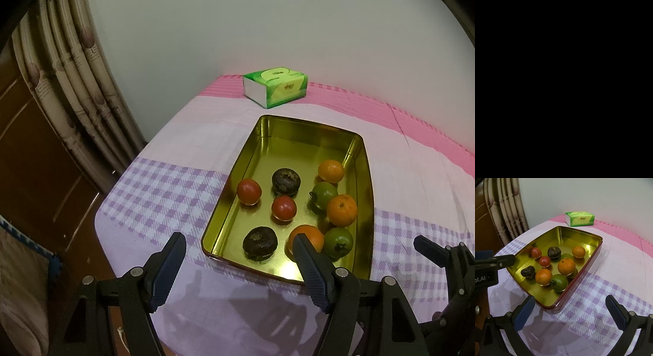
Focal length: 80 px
Q: Is it the surface at (560, 281) or the surface at (606, 231) that's closer to the camera?
A: The surface at (560, 281).
Q: I'd like the distance from the camera to the gold tin at (557, 232). Use centimeters.
A: About 31.0 centimetres.
Q: What's nearer the camera in this picture, the cloth-covered worktop at (619, 267) or the surface at (574, 337)?
A: The surface at (574, 337).
Q: Range to the surface at (554, 317) (centimeters)?
A: About 14.4 centimetres.
Q: Determine whether the surface at (617, 290) is positioned farther from the camera than the surface at (551, 320). Yes or no?
A: Yes.
Q: In three-dimensional space, how far apart are the gold tin at (557, 232) and the cloth-covered worktop at (619, 267) (centimeters)?
A: About 24.8 centimetres.
Q: Say how far the surface at (606, 231) is from the surface at (560, 281). Use centimeters.
A: About 34.2 centimetres.
Q: Tell me the distance from the camera to the surface at (564, 312). Use centimeters.
A: About 15.0 centimetres.
